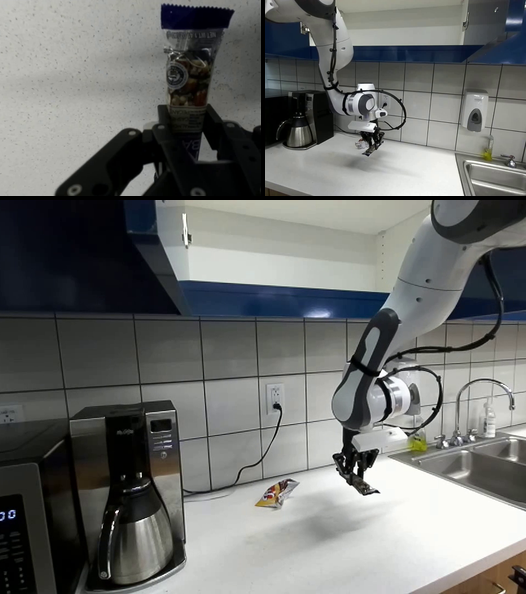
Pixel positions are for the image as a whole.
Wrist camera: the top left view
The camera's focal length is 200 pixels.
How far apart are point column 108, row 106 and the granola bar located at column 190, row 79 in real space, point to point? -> 0.19 m
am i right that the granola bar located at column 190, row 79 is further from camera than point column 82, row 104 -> Nope
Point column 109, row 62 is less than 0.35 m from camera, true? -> Yep
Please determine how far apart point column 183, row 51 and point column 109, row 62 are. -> 0.16 m
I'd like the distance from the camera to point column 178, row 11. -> 0.11 m
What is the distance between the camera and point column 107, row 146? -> 0.11 m
